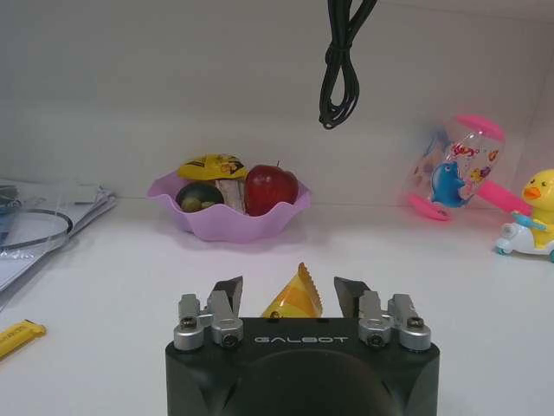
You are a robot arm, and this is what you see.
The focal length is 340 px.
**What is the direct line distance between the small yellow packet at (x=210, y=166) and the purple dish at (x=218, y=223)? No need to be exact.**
That's roughly 11 centimetres.

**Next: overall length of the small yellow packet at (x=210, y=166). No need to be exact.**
It measures roughly 9 centimetres.

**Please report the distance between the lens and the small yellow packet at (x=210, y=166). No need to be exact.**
Its depth is about 47 centimetres.

